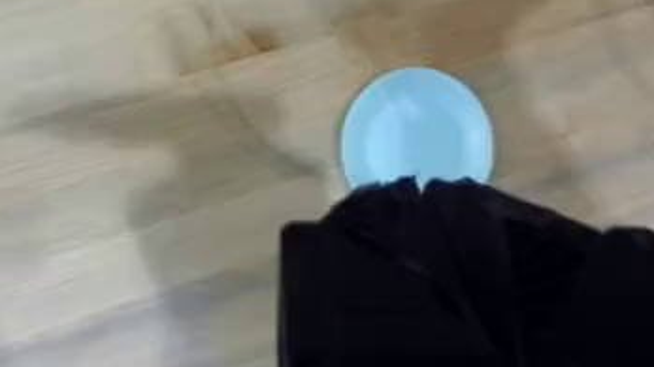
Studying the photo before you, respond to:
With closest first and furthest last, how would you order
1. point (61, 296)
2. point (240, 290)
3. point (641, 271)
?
point (641, 271)
point (61, 296)
point (240, 290)

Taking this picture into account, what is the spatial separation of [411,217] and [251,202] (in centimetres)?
31.0

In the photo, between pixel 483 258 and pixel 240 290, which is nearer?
pixel 483 258

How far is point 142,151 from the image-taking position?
0.457 metres

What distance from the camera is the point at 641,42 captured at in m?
0.552

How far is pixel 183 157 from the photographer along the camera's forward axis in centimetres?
46.5

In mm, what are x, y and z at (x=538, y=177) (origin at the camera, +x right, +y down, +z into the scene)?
(157, -5, 534)

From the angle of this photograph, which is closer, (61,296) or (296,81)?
(61,296)

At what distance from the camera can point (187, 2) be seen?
46.0cm

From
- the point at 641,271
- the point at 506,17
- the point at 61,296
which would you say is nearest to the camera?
the point at 641,271

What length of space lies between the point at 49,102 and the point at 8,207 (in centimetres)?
7.5

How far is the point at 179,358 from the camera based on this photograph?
1.544 feet

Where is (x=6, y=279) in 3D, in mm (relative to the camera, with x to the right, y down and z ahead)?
(-211, 64, 439)

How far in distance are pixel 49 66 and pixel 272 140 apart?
0.158 metres

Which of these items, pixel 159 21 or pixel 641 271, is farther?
pixel 159 21

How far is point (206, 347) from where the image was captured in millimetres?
475

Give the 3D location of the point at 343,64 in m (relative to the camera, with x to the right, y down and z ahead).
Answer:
(0.012, -0.085, 0.491)

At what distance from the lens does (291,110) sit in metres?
0.483

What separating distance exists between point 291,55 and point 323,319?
36.0cm

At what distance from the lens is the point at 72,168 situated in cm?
44.6

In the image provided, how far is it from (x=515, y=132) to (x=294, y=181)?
172mm

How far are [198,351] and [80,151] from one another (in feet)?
0.521

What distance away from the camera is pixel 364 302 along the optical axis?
5.77 inches
